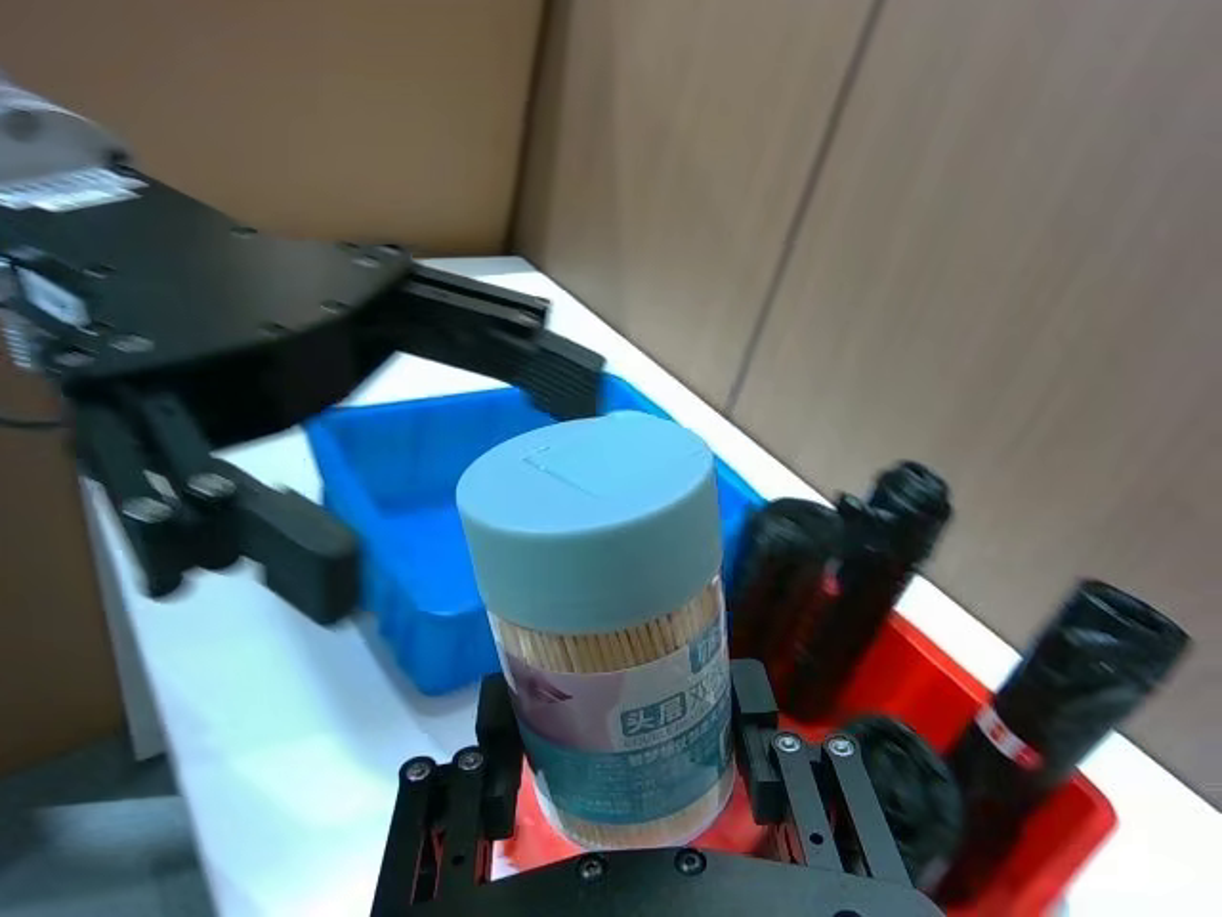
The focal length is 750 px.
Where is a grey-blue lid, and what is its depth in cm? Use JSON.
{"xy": [592, 526], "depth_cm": 11.6}
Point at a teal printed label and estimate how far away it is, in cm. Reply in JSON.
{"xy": [625, 746], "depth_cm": 13.4}
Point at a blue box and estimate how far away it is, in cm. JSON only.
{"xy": [392, 459], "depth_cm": 48.1}
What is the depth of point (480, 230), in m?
0.889
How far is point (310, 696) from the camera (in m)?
0.371
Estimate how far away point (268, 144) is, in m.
0.700
